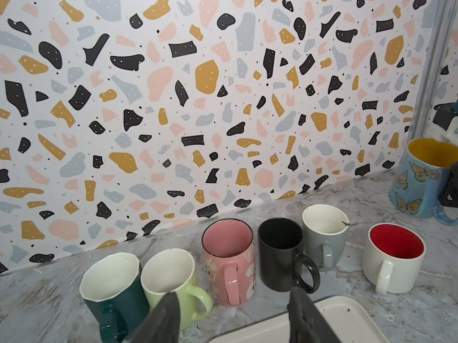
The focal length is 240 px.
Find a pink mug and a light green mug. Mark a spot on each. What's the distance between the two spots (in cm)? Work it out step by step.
Pink mug: pixel (229, 258), depth ≈ 37.0 cm
Light green mug: pixel (168, 272), depth ≈ 41.9 cm
Gap in the image plane ≈ 11.2 cm
Depth gap = 41.9 - 37.0 = 4.9 cm
Straight-line distance = √(gap in the image plane² + depth gap²) = √(11.2² + 4.9²) = 12.2 cm
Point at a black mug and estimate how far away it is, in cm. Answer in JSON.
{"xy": [281, 250], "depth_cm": 40.5}
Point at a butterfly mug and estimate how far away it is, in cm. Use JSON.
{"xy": [417, 179], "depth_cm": 40.4}
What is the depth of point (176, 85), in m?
0.520
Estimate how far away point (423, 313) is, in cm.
39.0
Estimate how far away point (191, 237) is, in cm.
58.7
